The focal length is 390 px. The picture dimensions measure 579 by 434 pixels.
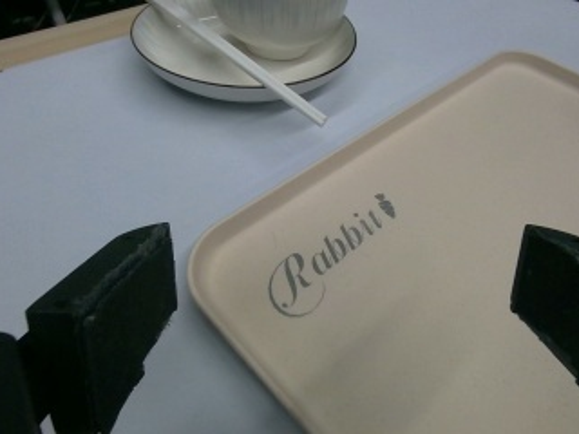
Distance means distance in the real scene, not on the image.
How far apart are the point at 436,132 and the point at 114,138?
0.770ft

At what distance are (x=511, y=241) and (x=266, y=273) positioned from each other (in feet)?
0.491

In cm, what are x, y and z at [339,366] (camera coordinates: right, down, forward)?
(2.4, 7.0, 18.3)

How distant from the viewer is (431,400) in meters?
0.175

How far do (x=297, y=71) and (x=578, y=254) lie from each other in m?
0.289

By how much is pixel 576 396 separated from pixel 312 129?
0.225 m

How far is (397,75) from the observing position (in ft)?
1.153

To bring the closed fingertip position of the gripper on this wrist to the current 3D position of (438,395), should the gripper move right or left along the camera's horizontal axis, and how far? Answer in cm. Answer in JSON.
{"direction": "right", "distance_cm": 5.3}

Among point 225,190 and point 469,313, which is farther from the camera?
point 225,190

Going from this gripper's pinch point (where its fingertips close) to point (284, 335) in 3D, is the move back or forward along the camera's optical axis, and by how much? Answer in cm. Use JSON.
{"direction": "forward", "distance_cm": 7.9}

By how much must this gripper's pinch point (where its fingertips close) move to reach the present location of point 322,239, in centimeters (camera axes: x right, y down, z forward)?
(0.4, 0.6, 11.6)

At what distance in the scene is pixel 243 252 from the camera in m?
0.221

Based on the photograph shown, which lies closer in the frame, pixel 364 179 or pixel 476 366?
pixel 476 366

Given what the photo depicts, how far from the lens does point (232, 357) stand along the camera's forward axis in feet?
0.609

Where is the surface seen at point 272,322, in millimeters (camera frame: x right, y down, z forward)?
(-8, 53, 196)

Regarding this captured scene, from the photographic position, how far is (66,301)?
6.3 centimetres

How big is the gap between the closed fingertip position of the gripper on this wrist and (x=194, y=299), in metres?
0.105

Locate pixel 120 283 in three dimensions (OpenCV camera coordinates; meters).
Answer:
(-0.030, 0.012, 0.071)

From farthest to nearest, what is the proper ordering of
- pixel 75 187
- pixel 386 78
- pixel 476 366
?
pixel 386 78 → pixel 75 187 → pixel 476 366

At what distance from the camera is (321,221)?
23.7 centimetres

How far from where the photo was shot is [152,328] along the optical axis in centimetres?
8.3

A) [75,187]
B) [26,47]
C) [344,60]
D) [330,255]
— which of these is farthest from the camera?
[26,47]

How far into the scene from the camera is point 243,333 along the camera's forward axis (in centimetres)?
19.2

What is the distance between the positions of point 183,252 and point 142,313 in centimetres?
14.7

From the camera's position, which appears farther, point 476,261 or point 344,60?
point 344,60

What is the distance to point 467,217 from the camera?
24.3 centimetres

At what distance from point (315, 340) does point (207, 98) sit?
0.209 metres
